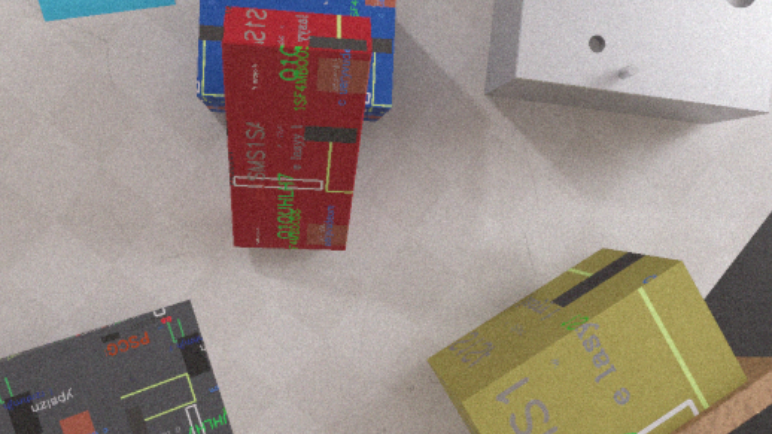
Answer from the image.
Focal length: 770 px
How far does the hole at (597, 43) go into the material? 0.2 inches
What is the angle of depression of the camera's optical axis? 83 degrees
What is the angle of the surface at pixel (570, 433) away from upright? 90 degrees
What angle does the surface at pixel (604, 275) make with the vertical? 0 degrees
